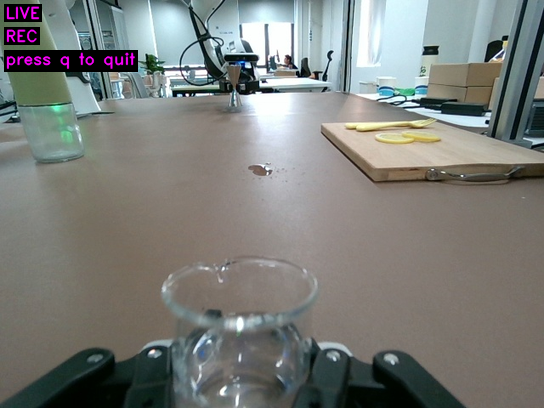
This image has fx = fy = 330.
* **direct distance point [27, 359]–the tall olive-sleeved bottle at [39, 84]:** 44.3 centimeters
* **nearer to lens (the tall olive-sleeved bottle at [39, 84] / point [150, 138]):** the tall olive-sleeved bottle at [39, 84]
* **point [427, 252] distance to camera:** 23.5 centimeters
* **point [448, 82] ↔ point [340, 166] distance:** 88.1 centimeters
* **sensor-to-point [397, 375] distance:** 9.6 centimeters
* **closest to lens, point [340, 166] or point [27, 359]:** point [27, 359]
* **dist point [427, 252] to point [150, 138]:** 57.9 centimeters
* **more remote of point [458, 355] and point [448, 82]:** point [448, 82]
